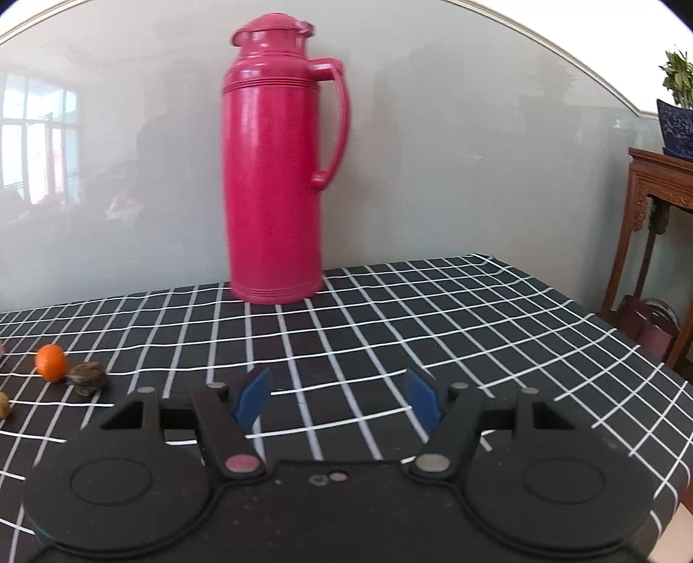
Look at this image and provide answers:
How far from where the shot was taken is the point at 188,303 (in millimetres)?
407

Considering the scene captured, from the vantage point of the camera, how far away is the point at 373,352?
12.46 inches

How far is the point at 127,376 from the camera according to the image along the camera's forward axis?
259mm

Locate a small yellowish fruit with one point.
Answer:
(4,405)

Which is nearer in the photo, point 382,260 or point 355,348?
point 355,348

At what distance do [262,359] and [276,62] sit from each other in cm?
33.5

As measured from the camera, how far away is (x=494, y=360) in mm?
298

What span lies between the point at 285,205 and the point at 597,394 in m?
0.403

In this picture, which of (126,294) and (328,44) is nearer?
(328,44)

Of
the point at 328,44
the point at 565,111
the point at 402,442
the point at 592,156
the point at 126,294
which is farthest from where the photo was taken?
the point at 592,156

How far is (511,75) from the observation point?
0.493 meters

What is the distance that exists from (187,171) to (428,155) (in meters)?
0.402

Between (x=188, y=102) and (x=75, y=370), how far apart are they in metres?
0.393

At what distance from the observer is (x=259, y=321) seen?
37.0 cm

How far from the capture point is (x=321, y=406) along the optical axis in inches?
9.73

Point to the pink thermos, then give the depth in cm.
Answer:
[279,173], 35.7 cm

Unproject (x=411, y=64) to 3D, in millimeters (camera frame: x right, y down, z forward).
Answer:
(124, -398, 443)

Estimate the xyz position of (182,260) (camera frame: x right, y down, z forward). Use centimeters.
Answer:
(-25.0, -5.4, 47.0)

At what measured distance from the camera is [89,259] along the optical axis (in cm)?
41.5
